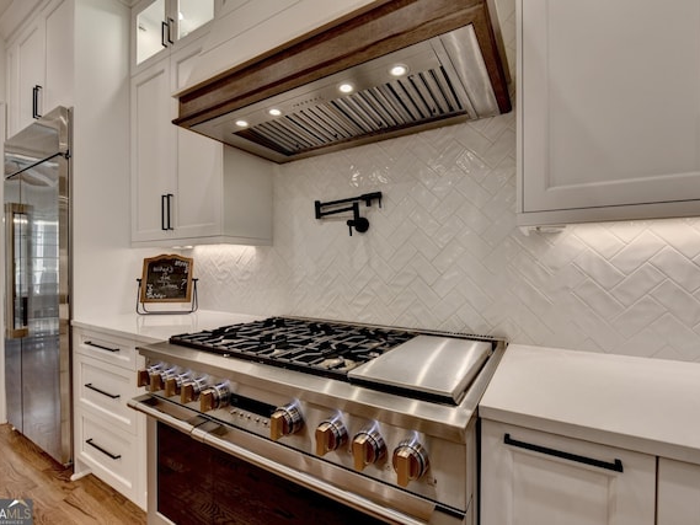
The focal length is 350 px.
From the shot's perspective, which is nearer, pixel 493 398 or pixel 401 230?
pixel 493 398

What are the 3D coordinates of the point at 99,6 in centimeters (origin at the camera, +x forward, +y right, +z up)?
(215, -157, 160)

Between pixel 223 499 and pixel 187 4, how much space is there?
2536mm

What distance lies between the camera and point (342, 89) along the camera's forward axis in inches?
45.2

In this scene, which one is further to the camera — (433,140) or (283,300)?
(283,300)

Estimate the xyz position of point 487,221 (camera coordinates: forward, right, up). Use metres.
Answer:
(1.34, 0.54, 0.16)

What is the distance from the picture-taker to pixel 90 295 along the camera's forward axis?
212 centimetres

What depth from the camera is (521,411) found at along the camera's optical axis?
0.74 metres

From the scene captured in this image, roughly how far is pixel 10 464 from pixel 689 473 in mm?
3316

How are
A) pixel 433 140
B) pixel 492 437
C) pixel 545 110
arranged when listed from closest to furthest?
pixel 492 437 < pixel 545 110 < pixel 433 140

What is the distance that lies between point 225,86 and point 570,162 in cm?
120

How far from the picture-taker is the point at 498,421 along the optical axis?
0.77 m

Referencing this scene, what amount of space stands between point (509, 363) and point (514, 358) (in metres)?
0.06

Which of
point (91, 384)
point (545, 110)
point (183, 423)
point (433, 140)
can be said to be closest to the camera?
point (545, 110)

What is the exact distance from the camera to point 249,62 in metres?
1.22

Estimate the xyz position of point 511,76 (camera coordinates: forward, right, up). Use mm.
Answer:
(1258, 585, 674)

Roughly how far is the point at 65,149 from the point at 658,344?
2.99m

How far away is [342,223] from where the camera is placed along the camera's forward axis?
1.72 metres

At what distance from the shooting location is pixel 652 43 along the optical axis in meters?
0.86

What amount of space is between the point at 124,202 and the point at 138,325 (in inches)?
37.3

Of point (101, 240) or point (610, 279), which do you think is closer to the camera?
point (610, 279)

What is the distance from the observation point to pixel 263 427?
102 cm

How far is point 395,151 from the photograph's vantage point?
5.10 feet
